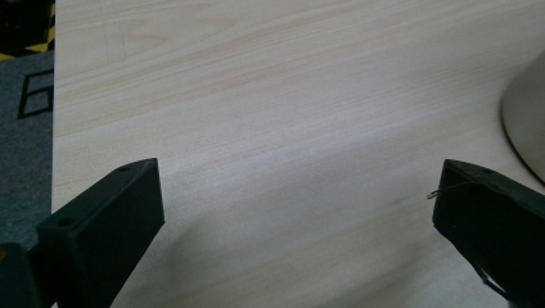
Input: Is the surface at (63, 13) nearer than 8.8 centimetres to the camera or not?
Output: no
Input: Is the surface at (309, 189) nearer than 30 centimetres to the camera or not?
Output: yes
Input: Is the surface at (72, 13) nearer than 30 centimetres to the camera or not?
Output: yes
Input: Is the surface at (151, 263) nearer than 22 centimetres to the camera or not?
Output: yes
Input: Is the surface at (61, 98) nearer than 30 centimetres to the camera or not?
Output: yes
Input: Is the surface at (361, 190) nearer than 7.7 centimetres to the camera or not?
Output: no
